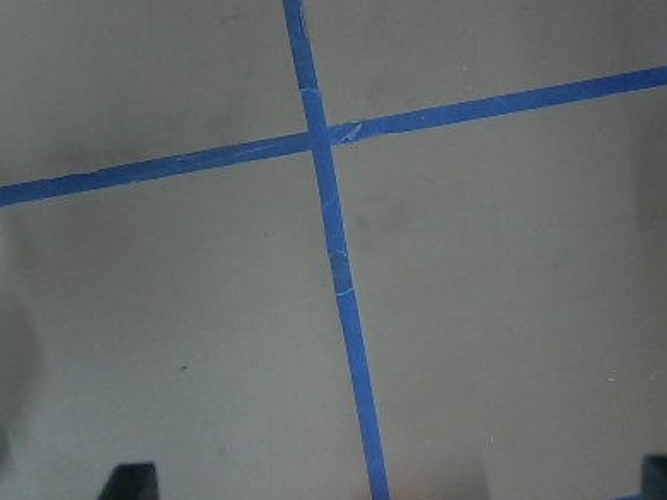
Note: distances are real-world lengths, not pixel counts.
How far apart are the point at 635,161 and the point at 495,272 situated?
0.311 feet

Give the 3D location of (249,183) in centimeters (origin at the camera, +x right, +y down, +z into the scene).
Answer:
(-4.4, -3.5, 41.3)

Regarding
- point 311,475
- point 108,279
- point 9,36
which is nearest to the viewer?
point 9,36

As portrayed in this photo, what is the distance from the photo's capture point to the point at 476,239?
0.42m

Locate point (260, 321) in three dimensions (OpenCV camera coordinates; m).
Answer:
(-0.039, 0.038, 0.429)

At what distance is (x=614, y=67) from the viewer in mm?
409

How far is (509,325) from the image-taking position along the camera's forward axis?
17.19 inches

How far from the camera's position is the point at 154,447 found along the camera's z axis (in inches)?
17.40

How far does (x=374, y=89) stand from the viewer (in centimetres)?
40.5

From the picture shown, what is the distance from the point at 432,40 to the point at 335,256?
124 mm

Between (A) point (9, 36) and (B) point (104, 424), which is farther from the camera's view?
(B) point (104, 424)

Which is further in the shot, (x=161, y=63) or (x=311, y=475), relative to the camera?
(x=311, y=475)

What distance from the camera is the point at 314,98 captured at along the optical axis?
15.92 inches

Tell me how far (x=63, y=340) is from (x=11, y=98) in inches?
5.09

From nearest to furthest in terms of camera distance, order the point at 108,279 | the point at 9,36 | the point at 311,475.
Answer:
the point at 9,36
the point at 108,279
the point at 311,475

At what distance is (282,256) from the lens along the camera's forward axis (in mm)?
422

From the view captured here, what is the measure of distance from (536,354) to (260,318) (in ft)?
0.50

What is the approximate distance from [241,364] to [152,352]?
4.8cm

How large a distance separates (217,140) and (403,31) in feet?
0.36

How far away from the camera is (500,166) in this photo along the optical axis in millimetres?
417

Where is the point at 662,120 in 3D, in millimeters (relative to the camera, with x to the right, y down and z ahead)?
(175, -69, 416)

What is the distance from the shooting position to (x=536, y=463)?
45.5cm

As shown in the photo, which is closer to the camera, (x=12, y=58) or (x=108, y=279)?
(x=12, y=58)
